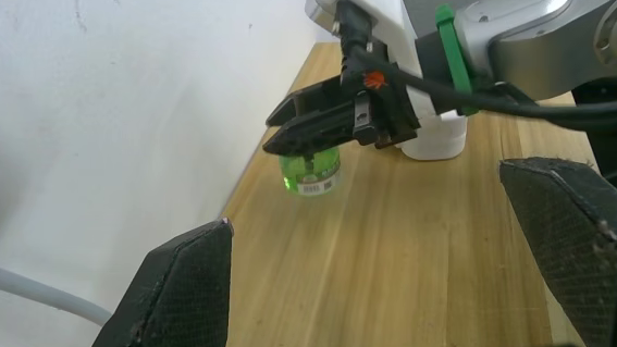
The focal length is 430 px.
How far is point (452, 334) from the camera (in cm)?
25.0
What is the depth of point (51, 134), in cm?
17.0
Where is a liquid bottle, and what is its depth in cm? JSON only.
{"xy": [308, 174], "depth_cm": 31.7}
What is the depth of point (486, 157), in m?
0.37
